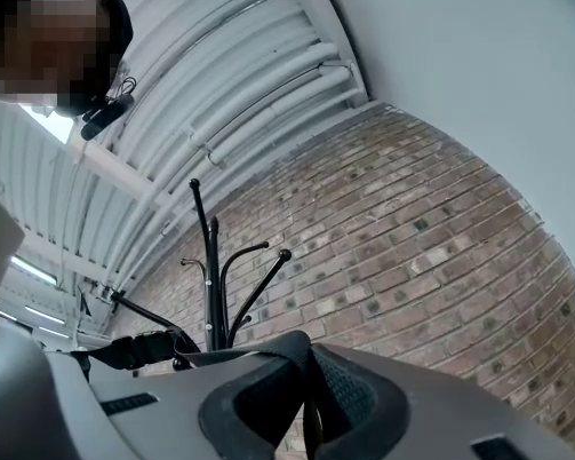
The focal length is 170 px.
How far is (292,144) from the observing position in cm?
120.0

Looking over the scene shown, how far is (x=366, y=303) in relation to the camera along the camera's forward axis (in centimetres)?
43.2

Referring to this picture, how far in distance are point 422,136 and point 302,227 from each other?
719 mm

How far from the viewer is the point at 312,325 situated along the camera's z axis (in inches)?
19.00

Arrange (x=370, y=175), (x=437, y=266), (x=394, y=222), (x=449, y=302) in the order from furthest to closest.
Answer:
(x=370, y=175), (x=394, y=222), (x=437, y=266), (x=449, y=302)

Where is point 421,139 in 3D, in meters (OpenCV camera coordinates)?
(0.600, -0.451, 0.636)

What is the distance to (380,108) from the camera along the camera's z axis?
940mm

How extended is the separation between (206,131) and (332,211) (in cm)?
87.2

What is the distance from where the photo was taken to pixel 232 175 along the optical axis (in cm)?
125.6

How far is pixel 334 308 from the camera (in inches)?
18.73

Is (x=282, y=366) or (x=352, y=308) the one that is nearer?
(x=282, y=366)

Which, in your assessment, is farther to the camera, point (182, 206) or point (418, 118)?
point (182, 206)

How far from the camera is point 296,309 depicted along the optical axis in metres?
0.54

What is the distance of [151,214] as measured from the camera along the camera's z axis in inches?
56.84

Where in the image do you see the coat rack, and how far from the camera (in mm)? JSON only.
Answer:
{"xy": [210, 290], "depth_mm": 338}

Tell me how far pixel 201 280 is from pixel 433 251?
1111mm

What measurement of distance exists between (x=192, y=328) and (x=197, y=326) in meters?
0.05

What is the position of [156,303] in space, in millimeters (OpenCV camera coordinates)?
(-1138, 577, 1217)

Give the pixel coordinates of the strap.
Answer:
(302, 391)
